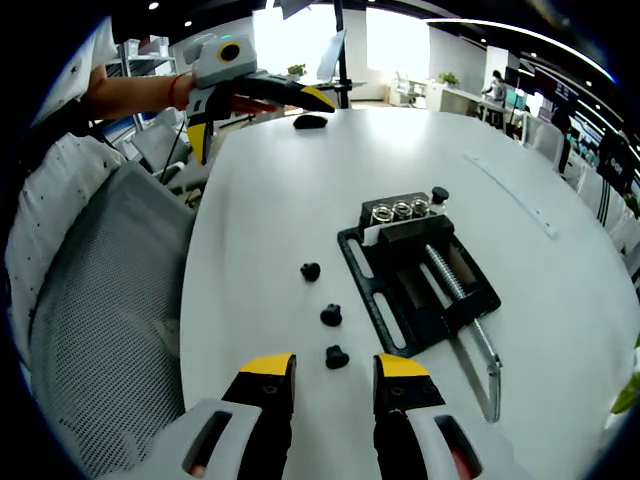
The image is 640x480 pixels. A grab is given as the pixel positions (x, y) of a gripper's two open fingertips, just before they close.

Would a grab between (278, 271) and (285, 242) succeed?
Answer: No

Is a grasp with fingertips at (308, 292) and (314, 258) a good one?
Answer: Yes

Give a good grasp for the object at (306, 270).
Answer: [[308, 291], [312, 259]]

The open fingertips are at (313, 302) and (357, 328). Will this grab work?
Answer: Yes

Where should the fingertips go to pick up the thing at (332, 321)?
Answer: [[308, 320], [354, 315]]

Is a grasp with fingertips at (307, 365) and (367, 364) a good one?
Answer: Yes

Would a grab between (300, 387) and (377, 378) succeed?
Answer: No

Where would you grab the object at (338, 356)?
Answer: [[312, 359], [360, 353]]

